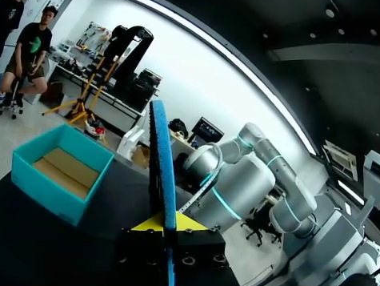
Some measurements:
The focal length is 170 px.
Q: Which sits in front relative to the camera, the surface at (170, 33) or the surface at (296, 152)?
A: The surface at (170, 33)
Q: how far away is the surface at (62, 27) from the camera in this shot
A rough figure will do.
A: About 6 feet
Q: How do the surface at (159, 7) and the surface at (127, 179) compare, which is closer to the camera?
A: The surface at (127, 179)
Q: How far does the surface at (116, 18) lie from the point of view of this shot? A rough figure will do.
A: About 8 feet
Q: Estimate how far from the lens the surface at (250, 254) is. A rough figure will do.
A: About 8 feet
